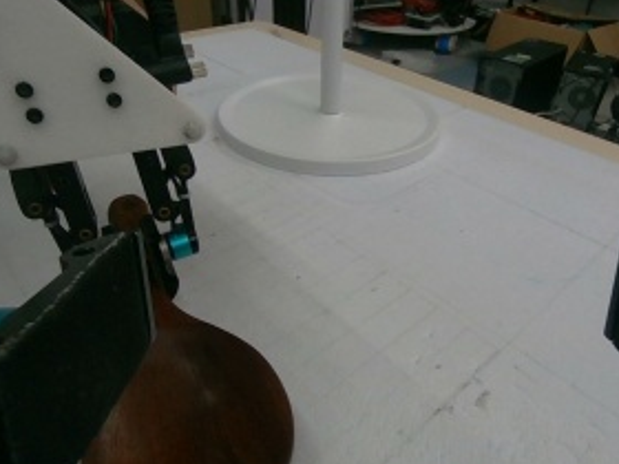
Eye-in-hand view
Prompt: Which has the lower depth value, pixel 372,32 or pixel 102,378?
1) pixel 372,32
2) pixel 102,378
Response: 2) pixel 102,378

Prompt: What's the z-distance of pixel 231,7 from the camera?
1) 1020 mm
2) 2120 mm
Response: 2) 2120 mm

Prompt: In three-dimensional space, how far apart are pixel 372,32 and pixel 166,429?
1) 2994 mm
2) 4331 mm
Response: 1) 2994 mm

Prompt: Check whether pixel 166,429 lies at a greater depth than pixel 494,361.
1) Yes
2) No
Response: 2) No

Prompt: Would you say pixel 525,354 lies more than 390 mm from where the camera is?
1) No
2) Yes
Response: 1) No

